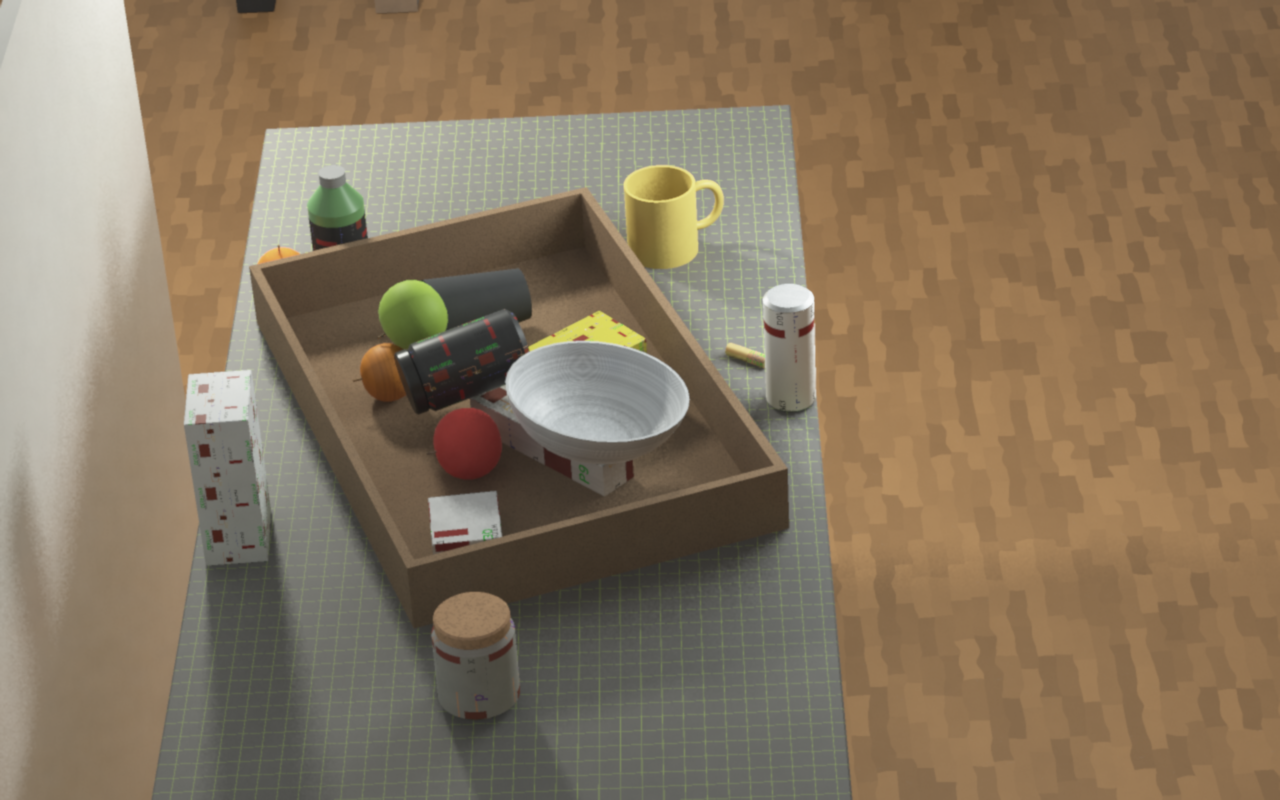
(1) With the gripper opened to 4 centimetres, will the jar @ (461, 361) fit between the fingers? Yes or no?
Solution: No.
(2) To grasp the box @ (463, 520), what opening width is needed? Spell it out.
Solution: Seven centimetres.
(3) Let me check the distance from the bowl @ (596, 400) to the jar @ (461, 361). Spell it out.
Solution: Fifteen centimetres.
